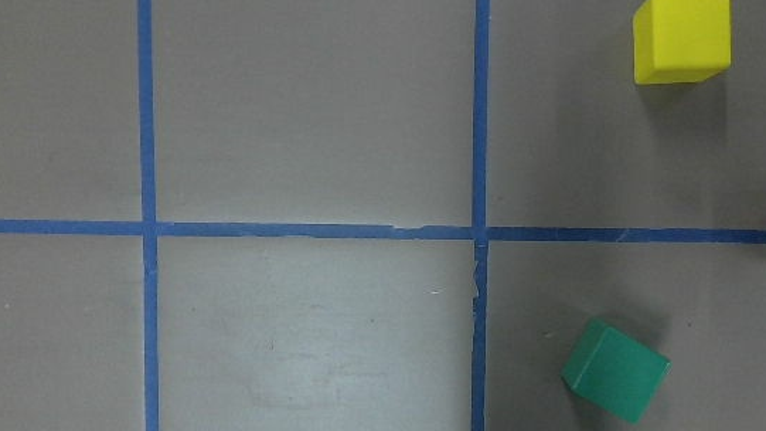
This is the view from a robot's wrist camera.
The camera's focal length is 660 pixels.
Give an estimate of the distance between the green block seen at (610,370) and the yellow block seen at (683,27).

0.224m

What width must the gripper clear to close on the green block seen at (610,370)?

0.060m

Checking: how far is the yellow block seen at (683,27) from my camera right now?

0.416m

